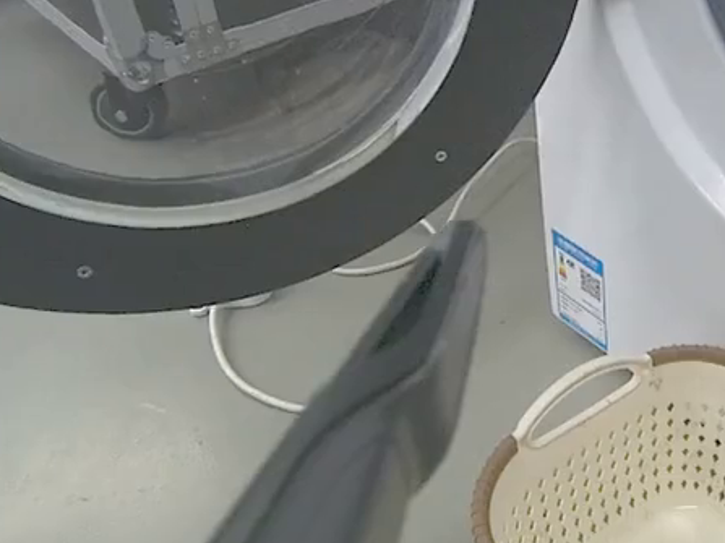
> Can you see the basket? Format: JSON
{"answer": true}
> Where in the image can you see a blue sticker? Format: JSON
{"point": [579, 290]}
> What's the depth to point [599, 302]? (Unit: m) Format: JSON
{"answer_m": 0.700}
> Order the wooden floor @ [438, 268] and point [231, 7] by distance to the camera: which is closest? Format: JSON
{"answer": null}
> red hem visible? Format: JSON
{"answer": false}
